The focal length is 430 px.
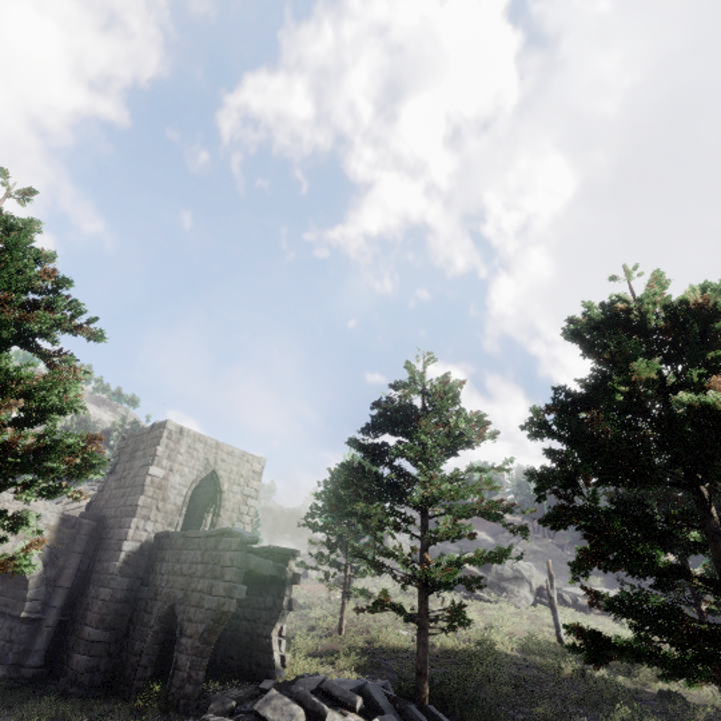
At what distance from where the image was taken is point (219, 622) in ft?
43.1

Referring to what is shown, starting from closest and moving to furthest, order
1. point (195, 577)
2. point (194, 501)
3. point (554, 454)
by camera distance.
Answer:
point (554, 454), point (195, 577), point (194, 501)

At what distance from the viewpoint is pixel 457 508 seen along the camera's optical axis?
14338mm

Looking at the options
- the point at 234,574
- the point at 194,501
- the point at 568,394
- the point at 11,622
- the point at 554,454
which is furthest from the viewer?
the point at 194,501

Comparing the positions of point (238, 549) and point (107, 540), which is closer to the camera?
point (238, 549)

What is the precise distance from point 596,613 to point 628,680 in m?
26.7

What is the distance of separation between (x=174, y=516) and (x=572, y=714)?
15636mm

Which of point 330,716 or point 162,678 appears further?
point 162,678

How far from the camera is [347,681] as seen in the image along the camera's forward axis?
40.5 feet

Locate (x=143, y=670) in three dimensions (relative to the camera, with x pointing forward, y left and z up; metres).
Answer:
(14.21, 7.25, -10.29)

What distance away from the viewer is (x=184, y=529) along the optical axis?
78.7ft

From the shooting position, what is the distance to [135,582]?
1639 centimetres

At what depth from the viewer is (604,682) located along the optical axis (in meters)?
17.3

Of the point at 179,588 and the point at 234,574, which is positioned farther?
the point at 179,588

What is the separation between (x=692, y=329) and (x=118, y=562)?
746 inches

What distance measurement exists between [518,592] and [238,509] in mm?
29560

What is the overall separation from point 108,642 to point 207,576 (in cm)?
500

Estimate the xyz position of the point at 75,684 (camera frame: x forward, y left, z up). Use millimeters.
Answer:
(14266, 9626, -10872)

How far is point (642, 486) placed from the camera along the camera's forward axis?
26.1 ft

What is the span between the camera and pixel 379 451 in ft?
52.7

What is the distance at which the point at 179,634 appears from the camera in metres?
13.8

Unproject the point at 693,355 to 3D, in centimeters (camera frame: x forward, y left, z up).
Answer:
(763, -562, 9)

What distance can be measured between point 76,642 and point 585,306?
19.8 metres
